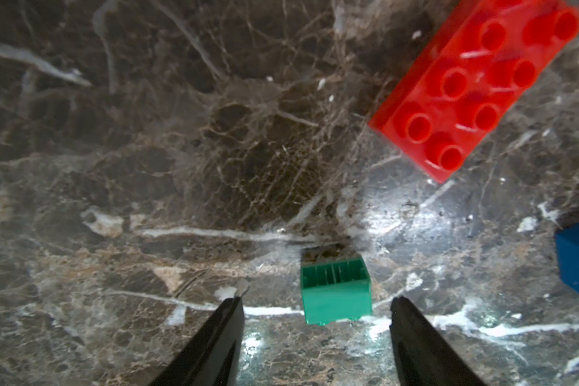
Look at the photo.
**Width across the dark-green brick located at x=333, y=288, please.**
1.2 inches

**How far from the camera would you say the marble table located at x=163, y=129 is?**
3.7 inches

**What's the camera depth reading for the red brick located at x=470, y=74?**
3.1 inches

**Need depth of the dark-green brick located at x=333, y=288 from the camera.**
4.1 inches

